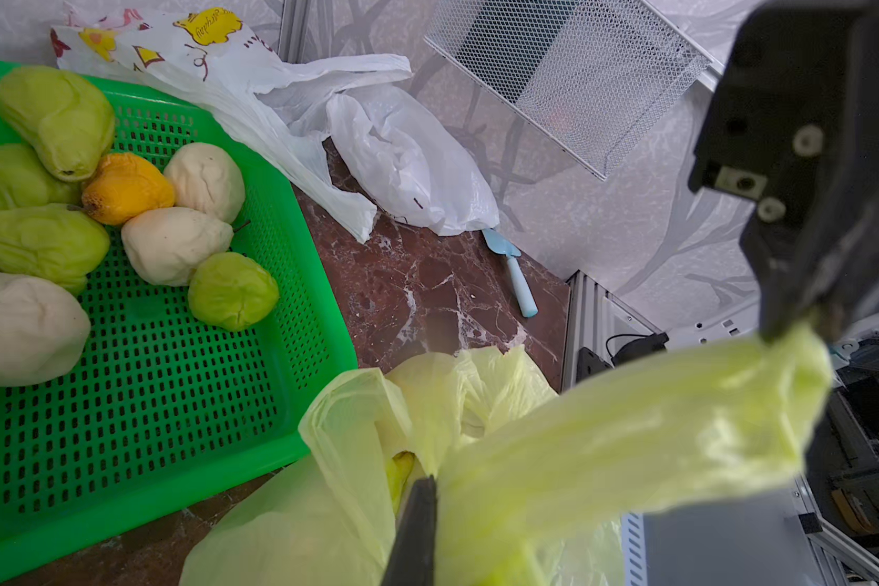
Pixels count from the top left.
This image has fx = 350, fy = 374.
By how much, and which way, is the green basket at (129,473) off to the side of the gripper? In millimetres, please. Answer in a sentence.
The side offset from the fingertips to the green basket at (129,473) works out to 235 millimetres left.
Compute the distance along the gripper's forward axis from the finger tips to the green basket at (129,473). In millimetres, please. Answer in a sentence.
Looking down the gripper's axis, the fingertips are behind the green basket at (129,473) by 120 millimetres.
